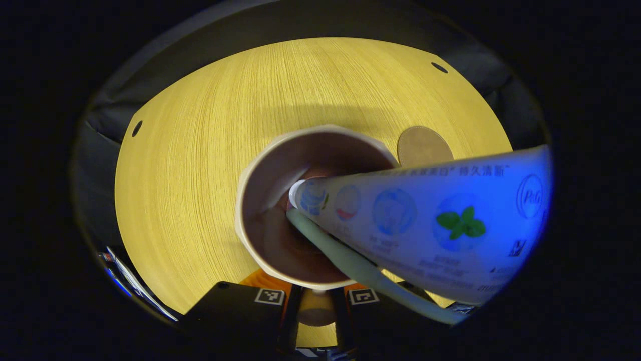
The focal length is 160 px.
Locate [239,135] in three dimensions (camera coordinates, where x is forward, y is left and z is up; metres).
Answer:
(0.242, 0.137, 0.094)

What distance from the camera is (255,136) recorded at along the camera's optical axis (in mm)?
241

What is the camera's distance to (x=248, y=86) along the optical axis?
26.0cm

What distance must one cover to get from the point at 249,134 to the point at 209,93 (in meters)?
0.22

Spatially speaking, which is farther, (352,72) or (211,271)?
(352,72)

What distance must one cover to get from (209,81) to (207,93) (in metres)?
0.05

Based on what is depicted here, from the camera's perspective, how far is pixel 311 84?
0.26 metres

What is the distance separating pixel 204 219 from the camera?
0.727 feet

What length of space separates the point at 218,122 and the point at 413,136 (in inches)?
14.58

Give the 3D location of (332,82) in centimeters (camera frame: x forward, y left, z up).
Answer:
(25.6, -2.6, 22.6)

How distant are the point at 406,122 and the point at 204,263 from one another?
0.49m

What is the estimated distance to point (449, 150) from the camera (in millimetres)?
234

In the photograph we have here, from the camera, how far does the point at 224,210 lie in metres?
0.22

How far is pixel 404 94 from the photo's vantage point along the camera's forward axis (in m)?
0.25

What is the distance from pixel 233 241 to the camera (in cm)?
21.7

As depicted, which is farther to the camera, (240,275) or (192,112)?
(192,112)

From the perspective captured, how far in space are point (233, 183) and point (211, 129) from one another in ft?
0.47

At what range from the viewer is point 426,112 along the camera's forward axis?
246mm

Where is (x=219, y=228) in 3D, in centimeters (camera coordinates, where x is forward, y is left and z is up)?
(21.9, 16.5, -8.5)

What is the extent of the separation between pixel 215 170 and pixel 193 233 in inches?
5.67
